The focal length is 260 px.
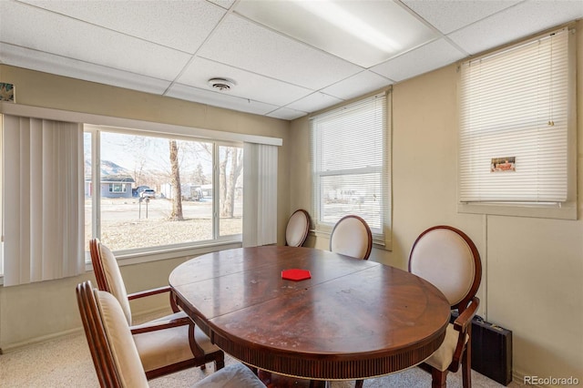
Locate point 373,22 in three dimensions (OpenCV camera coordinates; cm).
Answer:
(53, -112, 168)

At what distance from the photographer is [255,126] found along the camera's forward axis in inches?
145

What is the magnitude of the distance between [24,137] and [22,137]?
1 centimetres

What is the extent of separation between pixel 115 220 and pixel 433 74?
3.53m

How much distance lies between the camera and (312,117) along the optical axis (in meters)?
3.65

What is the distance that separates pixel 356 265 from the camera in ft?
6.58

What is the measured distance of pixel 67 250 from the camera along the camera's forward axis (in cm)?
243

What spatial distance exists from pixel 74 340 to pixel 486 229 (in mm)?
3735

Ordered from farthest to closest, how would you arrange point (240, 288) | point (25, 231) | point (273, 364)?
1. point (25, 231)
2. point (240, 288)
3. point (273, 364)

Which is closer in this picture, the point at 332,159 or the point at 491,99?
the point at 491,99

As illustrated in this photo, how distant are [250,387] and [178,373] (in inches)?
48.6

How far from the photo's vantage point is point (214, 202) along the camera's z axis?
3.48 metres

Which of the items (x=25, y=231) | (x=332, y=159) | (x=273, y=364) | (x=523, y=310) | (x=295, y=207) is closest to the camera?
(x=273, y=364)

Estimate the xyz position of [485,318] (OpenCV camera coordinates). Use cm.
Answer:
(154, 99, 205)

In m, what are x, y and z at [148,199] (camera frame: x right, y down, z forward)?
(-1.67, 0.07, 3.02)

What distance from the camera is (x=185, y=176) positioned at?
326cm

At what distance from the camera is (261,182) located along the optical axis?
366 cm

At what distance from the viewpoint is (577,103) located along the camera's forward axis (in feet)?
5.41

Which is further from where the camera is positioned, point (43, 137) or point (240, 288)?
point (43, 137)

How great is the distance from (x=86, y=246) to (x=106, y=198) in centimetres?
53

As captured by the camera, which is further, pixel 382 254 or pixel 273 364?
pixel 382 254

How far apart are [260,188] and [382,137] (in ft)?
5.68

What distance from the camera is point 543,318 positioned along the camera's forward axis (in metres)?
1.77
